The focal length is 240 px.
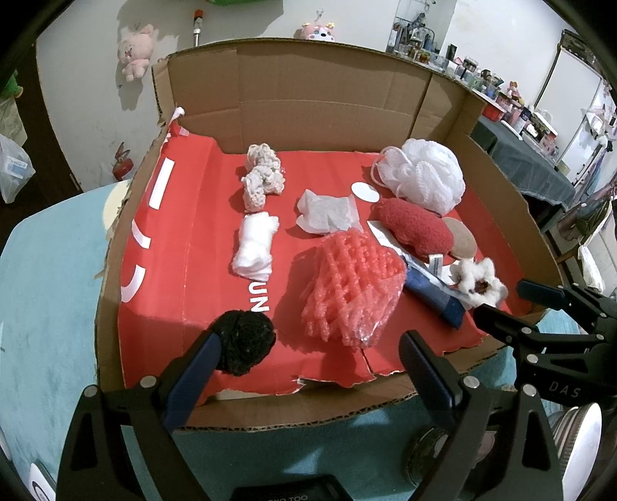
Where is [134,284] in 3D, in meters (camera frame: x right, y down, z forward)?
(-0.110, 0.010, 0.120)

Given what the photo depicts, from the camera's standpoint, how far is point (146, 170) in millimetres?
133

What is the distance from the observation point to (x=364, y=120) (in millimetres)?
232

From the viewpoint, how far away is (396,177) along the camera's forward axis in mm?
215

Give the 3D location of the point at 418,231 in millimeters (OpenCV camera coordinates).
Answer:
(92, -30, 182)

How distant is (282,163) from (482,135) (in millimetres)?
679

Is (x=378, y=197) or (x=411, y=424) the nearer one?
(x=411, y=424)

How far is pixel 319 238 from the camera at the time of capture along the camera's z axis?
194mm

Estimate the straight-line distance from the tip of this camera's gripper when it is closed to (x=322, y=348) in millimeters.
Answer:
27

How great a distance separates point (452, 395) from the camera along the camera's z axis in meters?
0.06

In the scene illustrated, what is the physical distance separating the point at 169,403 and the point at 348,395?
93 millimetres

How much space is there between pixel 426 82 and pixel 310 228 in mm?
228

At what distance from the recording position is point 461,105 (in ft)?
0.67

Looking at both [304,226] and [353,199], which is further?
[353,199]

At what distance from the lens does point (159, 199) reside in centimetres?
15.5

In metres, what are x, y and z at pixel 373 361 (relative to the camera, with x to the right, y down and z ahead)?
(0.041, 0.061, 0.140)

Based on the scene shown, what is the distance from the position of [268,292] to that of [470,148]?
29.8cm

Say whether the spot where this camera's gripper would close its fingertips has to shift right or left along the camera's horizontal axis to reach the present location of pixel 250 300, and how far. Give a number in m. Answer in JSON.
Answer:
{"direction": "left", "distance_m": 0.040}

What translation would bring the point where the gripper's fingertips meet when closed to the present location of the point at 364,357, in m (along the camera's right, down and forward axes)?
(0.037, 0.024, 0.013)

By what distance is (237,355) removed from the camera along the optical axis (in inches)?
4.48

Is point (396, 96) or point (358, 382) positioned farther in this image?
point (396, 96)

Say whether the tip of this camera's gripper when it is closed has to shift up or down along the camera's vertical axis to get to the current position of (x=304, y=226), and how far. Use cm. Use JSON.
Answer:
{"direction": "up", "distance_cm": 6.7}

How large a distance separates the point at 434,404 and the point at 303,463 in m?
0.10

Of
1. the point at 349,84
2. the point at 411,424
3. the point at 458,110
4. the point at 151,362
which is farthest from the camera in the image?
the point at 458,110

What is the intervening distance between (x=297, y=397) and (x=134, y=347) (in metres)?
0.10

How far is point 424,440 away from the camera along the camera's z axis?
116mm

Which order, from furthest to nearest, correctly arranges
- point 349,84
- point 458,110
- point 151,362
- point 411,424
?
1. point 458,110
2. point 349,84
3. point 411,424
4. point 151,362
